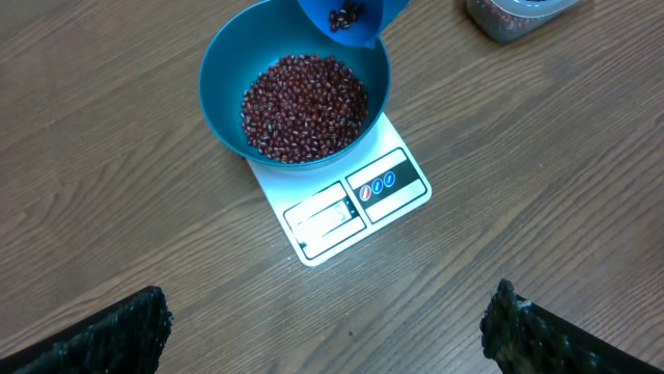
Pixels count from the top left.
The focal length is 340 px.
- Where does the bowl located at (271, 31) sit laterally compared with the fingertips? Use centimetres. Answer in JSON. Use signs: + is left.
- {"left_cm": 6.2}
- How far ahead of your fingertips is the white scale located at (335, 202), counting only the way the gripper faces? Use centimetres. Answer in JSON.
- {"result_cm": 23.1}
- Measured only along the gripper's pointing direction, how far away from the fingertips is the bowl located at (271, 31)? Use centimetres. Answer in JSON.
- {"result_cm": 29.8}
